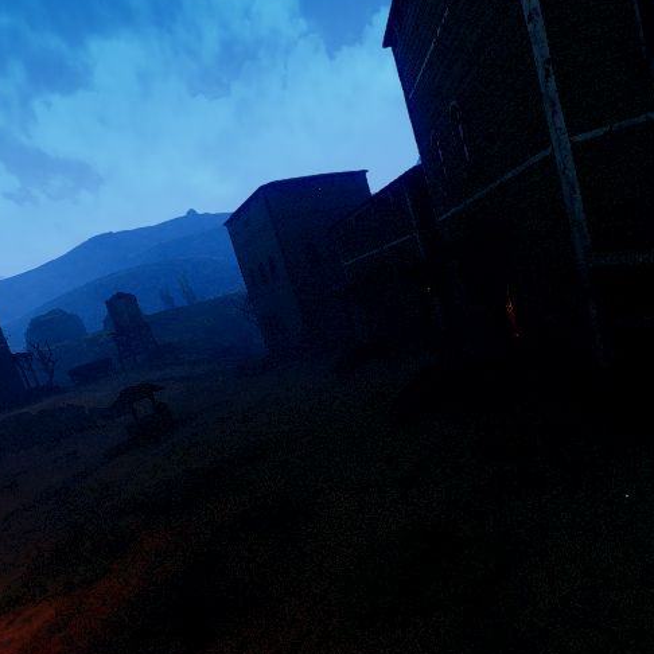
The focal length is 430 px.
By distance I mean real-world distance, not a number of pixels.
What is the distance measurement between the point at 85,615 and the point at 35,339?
67987 mm

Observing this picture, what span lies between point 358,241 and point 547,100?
48.8 feet

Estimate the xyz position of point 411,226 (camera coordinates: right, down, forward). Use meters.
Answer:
(3.37, -3.96, 17.36)

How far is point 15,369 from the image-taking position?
3683cm

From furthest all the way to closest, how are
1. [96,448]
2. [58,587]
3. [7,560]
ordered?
[96,448] > [7,560] > [58,587]

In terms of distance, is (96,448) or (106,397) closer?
(96,448)

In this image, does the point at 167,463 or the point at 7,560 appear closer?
the point at 7,560

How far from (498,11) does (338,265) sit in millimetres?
21506

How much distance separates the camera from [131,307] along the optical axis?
3874 centimetres

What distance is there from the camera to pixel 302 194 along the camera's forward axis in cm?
2848

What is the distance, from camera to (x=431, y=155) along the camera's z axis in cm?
1399

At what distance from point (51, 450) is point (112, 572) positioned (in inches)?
746

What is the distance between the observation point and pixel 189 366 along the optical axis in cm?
3632

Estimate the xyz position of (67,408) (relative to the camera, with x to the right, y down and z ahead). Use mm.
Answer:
(-15760, 5015, 26271)

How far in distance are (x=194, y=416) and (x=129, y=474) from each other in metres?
6.71

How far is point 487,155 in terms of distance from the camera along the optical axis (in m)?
10.1

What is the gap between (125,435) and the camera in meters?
21.1

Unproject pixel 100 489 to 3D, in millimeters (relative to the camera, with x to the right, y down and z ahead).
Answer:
(-7148, 5144, 13464)

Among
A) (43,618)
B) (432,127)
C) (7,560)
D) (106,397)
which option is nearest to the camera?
(43,618)

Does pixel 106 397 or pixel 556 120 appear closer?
pixel 556 120

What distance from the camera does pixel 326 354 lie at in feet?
86.4

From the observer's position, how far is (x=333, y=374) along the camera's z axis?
65.4ft

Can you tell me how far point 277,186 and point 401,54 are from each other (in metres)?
14.6
